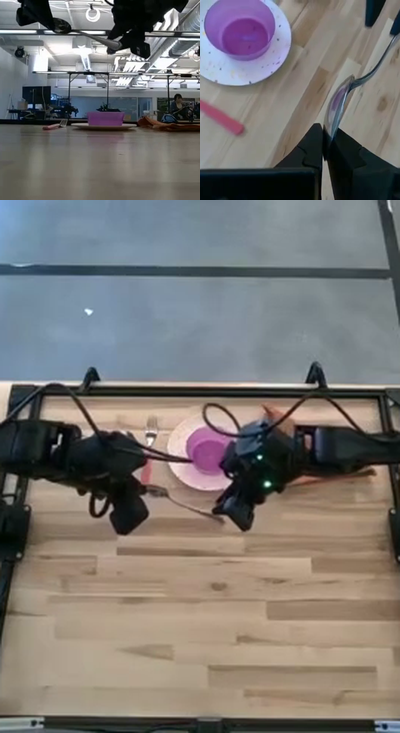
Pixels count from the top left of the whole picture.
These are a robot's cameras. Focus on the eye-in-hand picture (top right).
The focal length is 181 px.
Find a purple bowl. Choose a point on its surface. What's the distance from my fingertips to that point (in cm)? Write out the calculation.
Where the fingertips would meet: pixel (327, 132), depth ≈ 11.0 cm
Purple bowl: pixel (240, 28), depth ≈ 34.4 cm
Ahead = object depth - fingertip depth = 34.4 - 11.0 = 23.4 cm
Right of the fingertips ≈ -14.6 cm
Down from the fingertips ≈ -16.0 cm
Distance = sqrt(ahead^2 + right^2 + down^2) = sqrt(23.4^2 + (-14.6)^2 + (-16.0)^2) = 31.9 cm
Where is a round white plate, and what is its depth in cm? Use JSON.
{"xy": [277, 55], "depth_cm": 34.2}
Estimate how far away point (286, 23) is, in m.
0.36
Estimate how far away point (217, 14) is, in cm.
31.7
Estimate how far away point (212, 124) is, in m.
0.30
